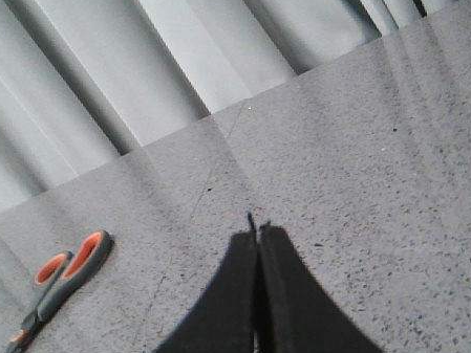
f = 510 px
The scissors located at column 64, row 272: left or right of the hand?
Left.

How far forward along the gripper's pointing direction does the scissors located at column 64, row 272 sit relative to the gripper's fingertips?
270 mm.

